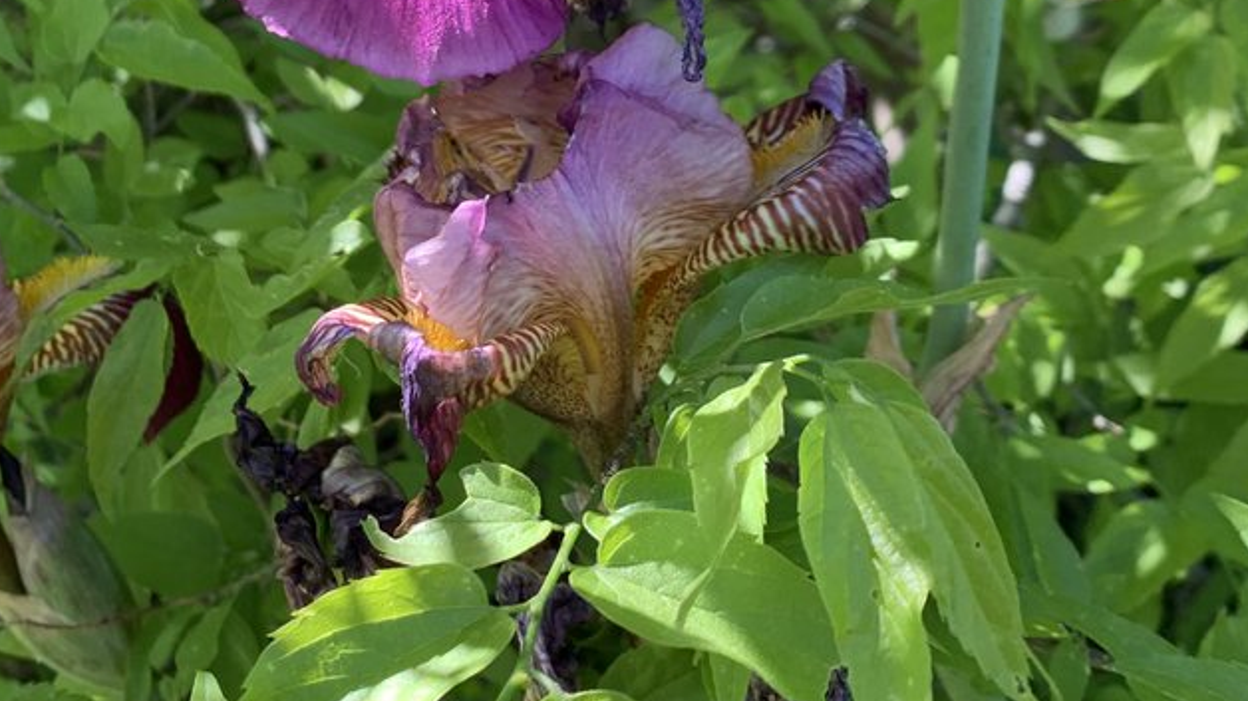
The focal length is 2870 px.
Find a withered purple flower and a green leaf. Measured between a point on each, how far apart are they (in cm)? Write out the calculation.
Withered purple flower: pixel (585, 233), depth ~ 30.5 cm
Green leaf: pixel (903, 560), depth ~ 26.5 cm
Gap across the image ~ 3.8 cm
Depth gap = 30.5 - 26.5 = 4.0 cm
Total distance = sqrt(gap across the image**2 + depth gap**2) = sqrt(3.8**2 + 4.0**2) = 5.5 cm
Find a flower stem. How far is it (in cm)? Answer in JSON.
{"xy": [970, 138], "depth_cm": 33.9}
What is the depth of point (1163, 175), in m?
0.432
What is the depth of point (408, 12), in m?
0.291
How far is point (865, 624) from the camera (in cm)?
26.1
